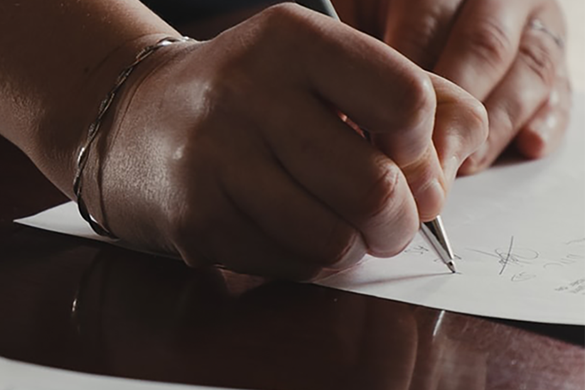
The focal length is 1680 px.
Q: distance from the spot at pixel 95,265 to the thin bracelet @ 97,127? Don't use digits.
A: forty-four millimetres
Q: What distance separates the thin bracelet @ 97,127 from the camera? Don't use digits.
A: five hundred five millimetres
Q: Find the distance between the spot at pixel 95,265 and the camera. Don't use digits.
A: four hundred ninety millimetres
Q: Distance between the spot at pixel 533,226 and the spot at pixel 329,98 please
Don't use digits.
A: one hundred eight millimetres
